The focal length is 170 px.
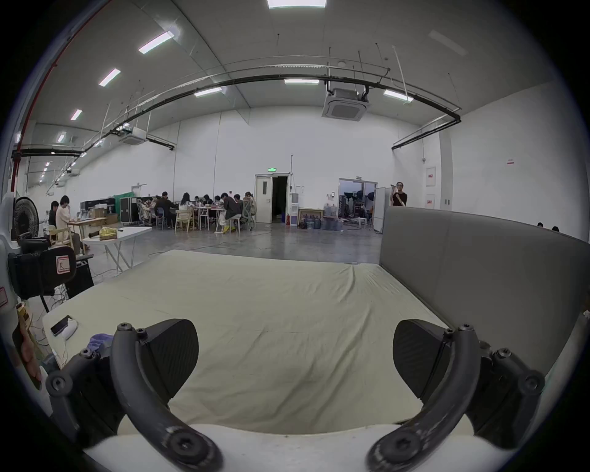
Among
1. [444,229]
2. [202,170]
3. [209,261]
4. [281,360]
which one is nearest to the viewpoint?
[281,360]

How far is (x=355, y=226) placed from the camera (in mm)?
7317

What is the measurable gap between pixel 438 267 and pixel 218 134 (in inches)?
339.88

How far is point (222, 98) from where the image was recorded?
17.250 feet

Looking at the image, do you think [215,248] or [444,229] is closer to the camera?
[444,229]

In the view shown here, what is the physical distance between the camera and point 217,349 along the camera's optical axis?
0.476 m

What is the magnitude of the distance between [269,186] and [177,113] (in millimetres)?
5957

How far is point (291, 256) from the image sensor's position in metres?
3.333

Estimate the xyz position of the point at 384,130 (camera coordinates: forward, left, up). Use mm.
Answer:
(6173, -3973, 4692)

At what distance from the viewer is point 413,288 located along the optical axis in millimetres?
858

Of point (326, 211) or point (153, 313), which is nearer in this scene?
point (153, 313)

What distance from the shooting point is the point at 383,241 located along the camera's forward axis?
132.2 cm

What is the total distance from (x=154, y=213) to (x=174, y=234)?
1.498m

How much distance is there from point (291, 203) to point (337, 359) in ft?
21.732

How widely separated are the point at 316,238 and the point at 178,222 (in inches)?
179.08

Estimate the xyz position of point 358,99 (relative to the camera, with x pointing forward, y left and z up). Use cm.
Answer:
(286.0, -138.0, 296.3)

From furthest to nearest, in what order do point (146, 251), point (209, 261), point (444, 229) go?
point (146, 251) → point (209, 261) → point (444, 229)

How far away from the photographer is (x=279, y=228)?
6.344m

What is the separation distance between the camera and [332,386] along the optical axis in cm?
36.5

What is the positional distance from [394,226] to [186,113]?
30.676 feet

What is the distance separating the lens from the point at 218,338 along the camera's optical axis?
52.6 cm

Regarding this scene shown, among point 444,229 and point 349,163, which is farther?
point 349,163

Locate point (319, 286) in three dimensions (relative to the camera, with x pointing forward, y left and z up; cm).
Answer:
(100.1, -14.3, -29.8)
